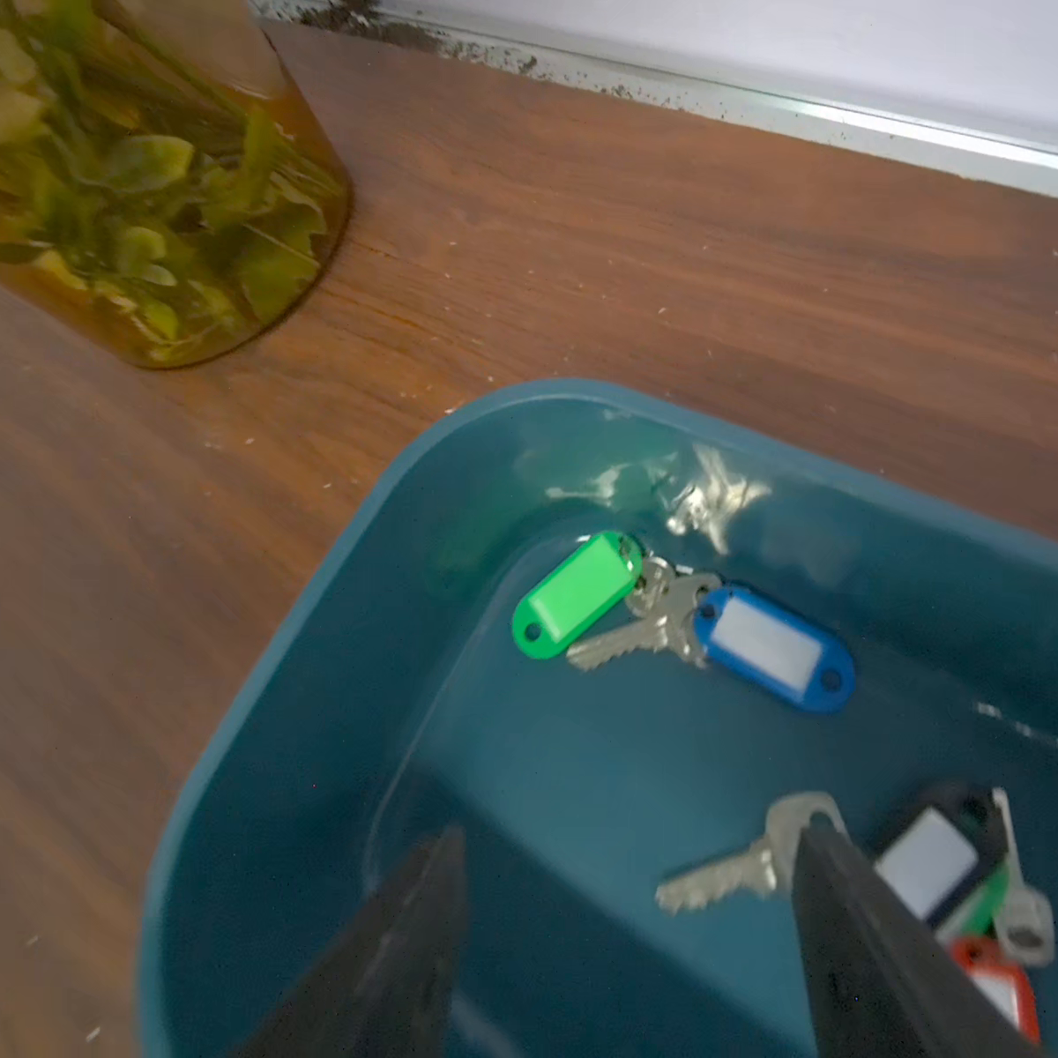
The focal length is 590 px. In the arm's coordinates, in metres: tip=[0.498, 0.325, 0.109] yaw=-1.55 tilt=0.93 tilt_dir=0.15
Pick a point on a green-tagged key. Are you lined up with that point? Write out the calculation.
Green-tagged key: at (599, 570)
Where the gripper would land if it went straight down: (653, 858)
Error right in the picture ~ -0.014 m
Error up in the picture ~ 0.078 m
Picture right, in the arm's axes = (cos(yaw), sin(yaw)) = (cos(-1.55), sin(-1.55)) = (0.021, -1.000)
Picture up, in the arm's axes = (-sin(yaw), cos(yaw)) = (1.000, 0.021)
Move = error right * picture right + error up * picture up = -0.014 * (0.021, -1.000) + 0.078 * (1.000, 0.021) = (0.078, 0.016) m
Target = tip + move = (0.498, 0.325) + (0.078, 0.016) = (0.576, 0.341) m
Length of the move = sqrt(0.078**2 + 0.016**2) = 0.080 m
Lined up (within 0.02 m)? 0.080 >= 0.02, so no
